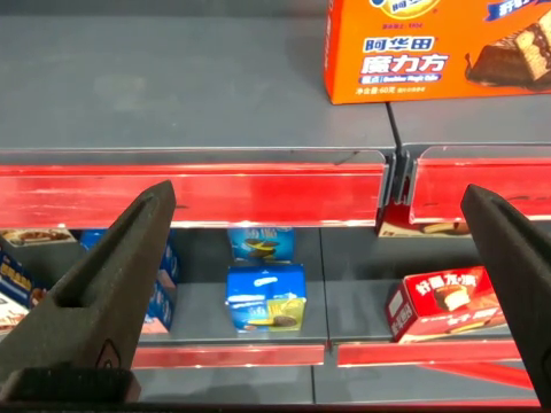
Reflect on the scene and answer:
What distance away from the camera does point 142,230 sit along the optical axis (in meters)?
0.100

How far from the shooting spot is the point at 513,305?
0.309 feet

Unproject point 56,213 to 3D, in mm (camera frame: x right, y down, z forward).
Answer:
(-132, 4, 233)

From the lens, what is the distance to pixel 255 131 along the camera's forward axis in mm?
226

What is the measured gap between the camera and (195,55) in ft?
0.885

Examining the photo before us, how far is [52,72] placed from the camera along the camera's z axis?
0.855ft

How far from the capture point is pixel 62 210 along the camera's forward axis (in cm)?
23.1

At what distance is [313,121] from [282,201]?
5.3 centimetres

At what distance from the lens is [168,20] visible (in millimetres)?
296

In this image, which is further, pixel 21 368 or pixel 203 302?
pixel 203 302

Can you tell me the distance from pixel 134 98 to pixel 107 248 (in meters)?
0.178

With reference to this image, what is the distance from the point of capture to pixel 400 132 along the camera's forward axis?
221 mm

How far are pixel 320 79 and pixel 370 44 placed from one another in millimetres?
53

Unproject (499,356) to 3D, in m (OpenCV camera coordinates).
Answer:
(0.352, 0.235, 0.566)

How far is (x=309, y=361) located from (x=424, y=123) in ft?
1.519

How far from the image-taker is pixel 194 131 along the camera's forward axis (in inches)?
8.92

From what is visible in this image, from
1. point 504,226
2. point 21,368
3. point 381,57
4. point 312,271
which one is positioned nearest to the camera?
point 21,368

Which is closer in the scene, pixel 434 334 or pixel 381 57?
pixel 381 57

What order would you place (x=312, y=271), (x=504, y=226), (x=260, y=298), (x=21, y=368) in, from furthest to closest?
(x=312, y=271)
(x=260, y=298)
(x=504, y=226)
(x=21, y=368)

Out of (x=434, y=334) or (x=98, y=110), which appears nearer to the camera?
(x=98, y=110)

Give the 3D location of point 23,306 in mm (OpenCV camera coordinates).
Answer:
(-335, 134, 515)

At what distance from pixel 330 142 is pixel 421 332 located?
15.97 inches

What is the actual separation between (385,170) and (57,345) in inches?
7.27
